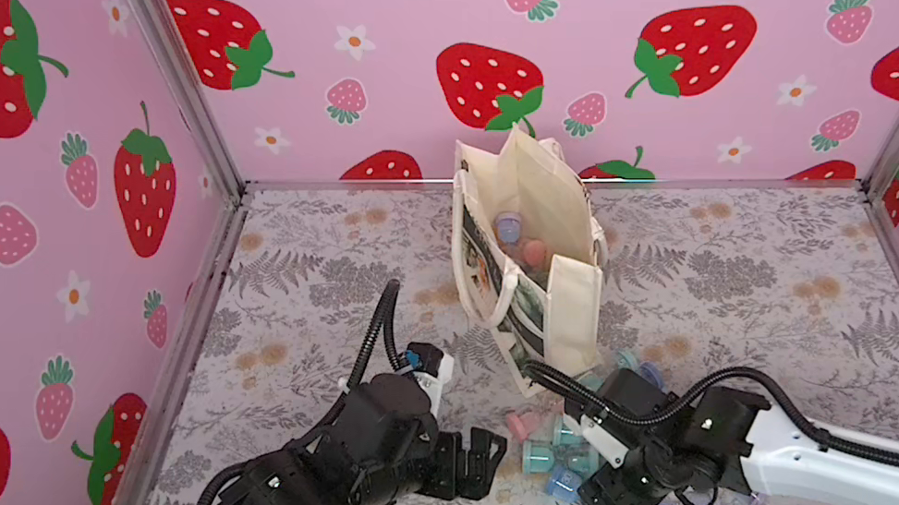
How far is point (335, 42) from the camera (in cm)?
105.2
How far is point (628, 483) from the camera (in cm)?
71.0
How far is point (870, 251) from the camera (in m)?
1.153
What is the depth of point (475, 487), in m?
0.656
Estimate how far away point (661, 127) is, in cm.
117.8
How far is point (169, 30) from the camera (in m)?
1.005
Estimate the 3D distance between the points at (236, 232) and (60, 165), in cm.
37.8
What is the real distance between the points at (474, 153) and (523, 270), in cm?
20.4
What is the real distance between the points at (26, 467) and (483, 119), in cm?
79.0
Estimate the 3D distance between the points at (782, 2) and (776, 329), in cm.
49.8
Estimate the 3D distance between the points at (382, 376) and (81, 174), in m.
0.544
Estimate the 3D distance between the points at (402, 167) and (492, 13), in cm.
36.1
